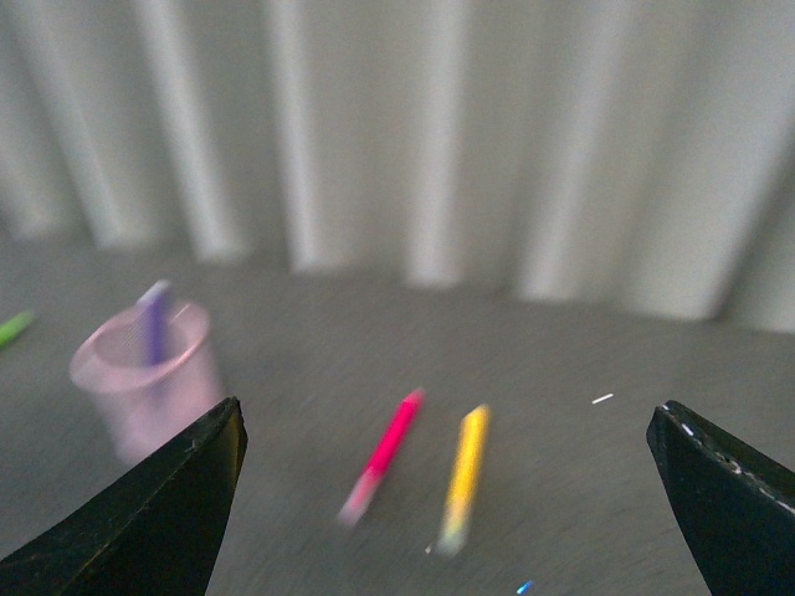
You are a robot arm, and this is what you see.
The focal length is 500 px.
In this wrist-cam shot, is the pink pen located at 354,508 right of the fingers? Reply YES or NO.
NO
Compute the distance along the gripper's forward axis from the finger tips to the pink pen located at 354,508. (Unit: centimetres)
18.6 cm
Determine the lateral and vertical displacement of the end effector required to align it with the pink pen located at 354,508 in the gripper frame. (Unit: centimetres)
left 4.4 cm, down 27.3 cm
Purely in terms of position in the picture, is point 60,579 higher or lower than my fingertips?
lower
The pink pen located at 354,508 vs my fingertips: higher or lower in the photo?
lower
